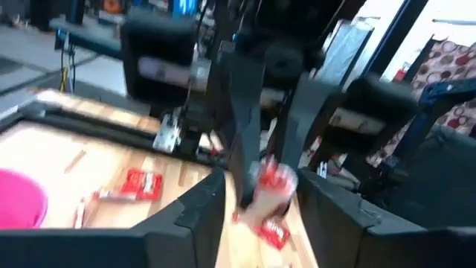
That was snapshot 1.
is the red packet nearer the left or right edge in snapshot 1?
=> left
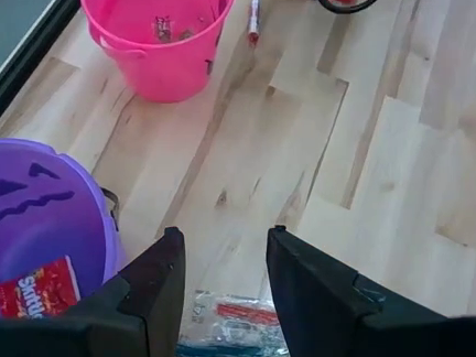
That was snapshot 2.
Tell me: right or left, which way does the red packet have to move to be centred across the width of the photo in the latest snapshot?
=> right
